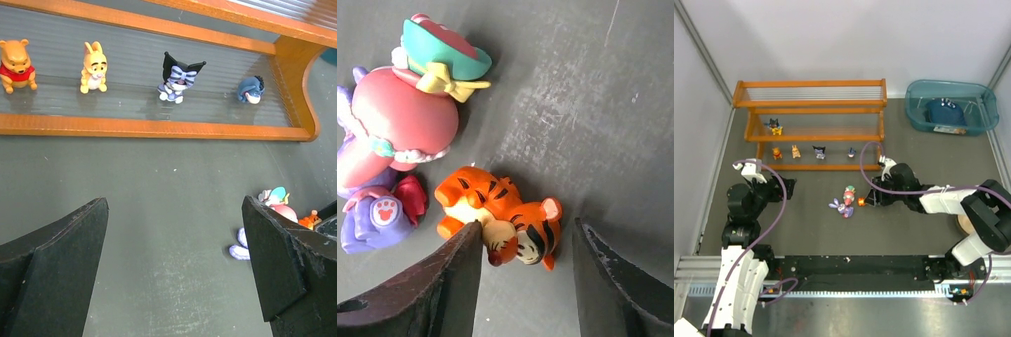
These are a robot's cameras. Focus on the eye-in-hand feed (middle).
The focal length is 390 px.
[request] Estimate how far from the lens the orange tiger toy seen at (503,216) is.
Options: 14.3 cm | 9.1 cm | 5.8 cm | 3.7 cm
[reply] 14.3 cm
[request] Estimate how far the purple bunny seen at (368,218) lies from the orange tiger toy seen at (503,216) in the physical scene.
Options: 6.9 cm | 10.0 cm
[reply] 6.9 cm
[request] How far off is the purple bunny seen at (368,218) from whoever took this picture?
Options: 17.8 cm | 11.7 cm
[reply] 17.8 cm
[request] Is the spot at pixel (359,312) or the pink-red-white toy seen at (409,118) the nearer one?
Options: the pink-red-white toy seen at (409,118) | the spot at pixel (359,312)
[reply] the spot at pixel (359,312)
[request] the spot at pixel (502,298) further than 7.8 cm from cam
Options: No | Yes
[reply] Yes
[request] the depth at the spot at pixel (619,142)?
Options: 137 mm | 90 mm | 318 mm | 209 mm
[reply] 137 mm
